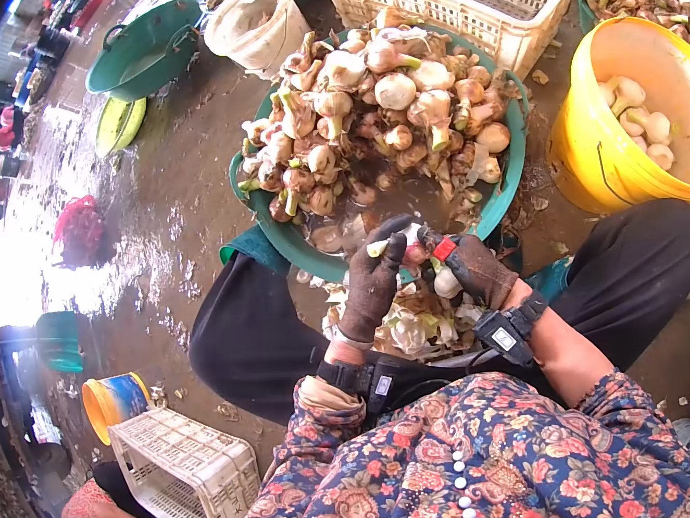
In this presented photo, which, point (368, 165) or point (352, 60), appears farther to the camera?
point (368, 165)

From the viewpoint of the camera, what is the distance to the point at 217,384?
412mm

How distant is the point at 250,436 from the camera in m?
0.911

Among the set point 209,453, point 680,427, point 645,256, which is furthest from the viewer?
point 209,453

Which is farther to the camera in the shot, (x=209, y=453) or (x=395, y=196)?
(x=209, y=453)

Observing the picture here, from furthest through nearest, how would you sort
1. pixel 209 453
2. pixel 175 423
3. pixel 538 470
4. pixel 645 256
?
pixel 175 423 > pixel 209 453 > pixel 645 256 > pixel 538 470

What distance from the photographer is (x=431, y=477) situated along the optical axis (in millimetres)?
181

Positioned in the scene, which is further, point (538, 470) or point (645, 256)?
point (645, 256)

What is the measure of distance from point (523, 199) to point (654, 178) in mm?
353

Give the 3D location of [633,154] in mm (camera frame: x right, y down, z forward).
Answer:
(338, -139, 257)

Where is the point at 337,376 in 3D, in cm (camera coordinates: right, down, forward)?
(-1.2, 13.3, 35.2)

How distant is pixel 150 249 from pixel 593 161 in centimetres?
131.7

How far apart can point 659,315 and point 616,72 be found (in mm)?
454

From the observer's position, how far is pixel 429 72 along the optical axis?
0.437 metres

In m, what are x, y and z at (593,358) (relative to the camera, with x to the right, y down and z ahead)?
(0.263, 0.108, 0.258)

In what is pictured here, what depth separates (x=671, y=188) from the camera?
0.242 metres

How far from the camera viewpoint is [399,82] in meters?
0.410

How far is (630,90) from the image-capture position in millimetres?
351

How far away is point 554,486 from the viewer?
0.120 m

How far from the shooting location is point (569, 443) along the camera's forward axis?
141mm

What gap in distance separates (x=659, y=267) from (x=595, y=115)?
0.701ft

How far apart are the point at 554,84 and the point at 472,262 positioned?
2.007 ft

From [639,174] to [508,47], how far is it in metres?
0.343
